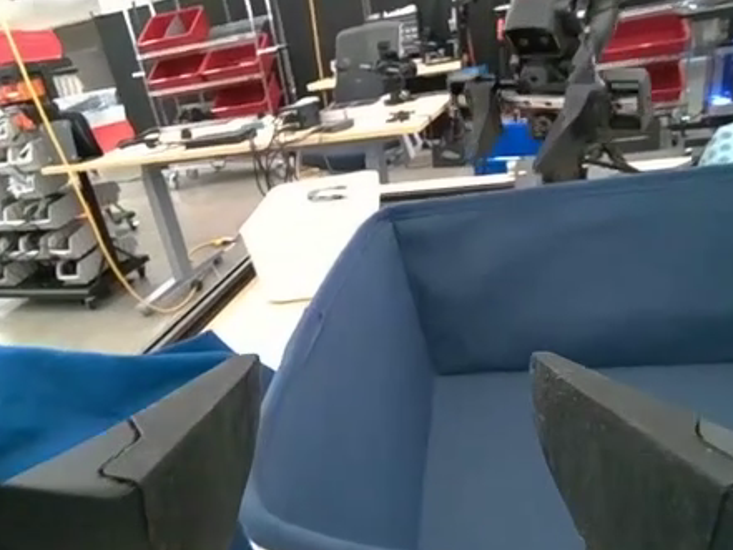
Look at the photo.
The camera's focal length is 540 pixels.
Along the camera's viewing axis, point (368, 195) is 27.5 in out.
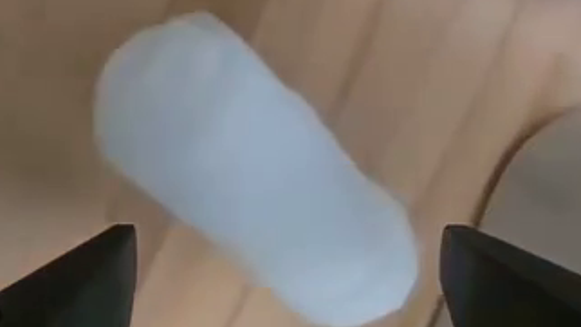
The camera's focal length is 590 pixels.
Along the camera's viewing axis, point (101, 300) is 3.2 in out.
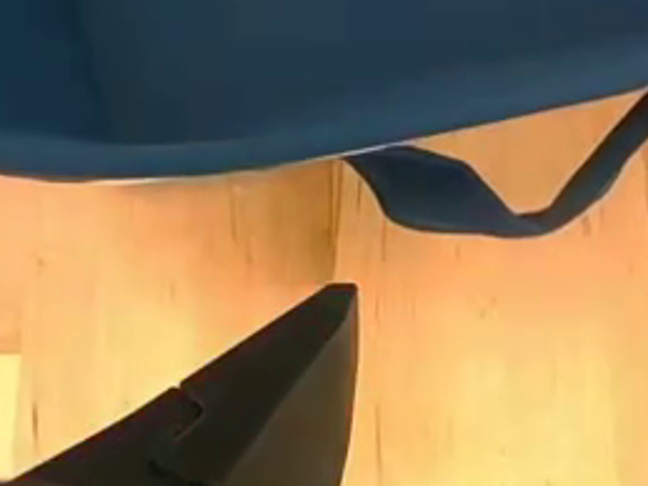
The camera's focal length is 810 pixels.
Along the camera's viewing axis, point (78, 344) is 10.1 in out.
